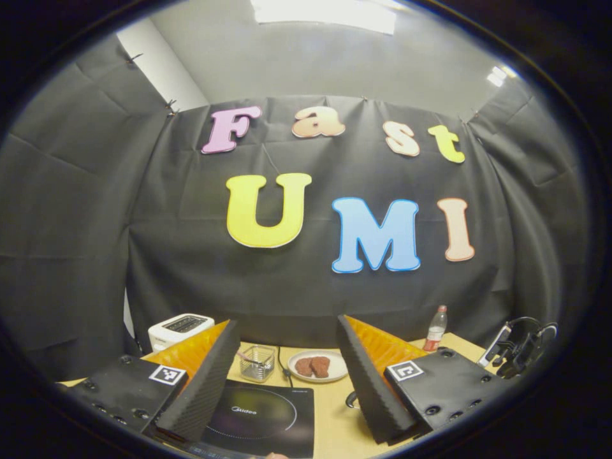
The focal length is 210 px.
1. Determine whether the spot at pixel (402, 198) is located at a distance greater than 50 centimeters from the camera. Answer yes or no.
Yes
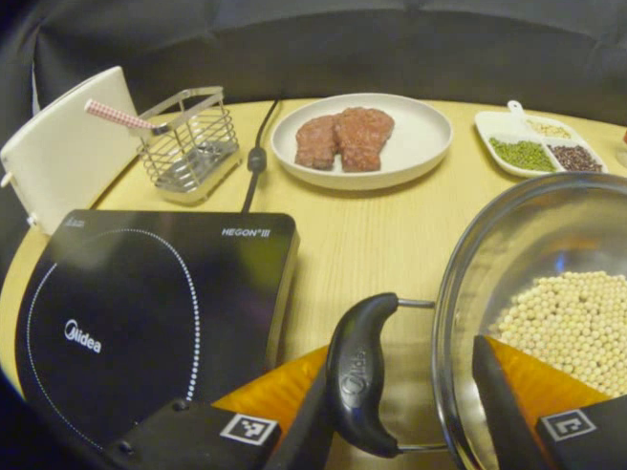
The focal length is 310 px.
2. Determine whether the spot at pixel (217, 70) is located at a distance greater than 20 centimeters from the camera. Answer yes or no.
Yes
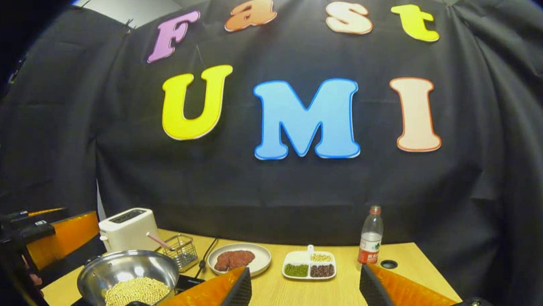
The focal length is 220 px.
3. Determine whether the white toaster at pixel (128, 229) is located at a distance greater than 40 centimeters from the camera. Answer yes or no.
Yes
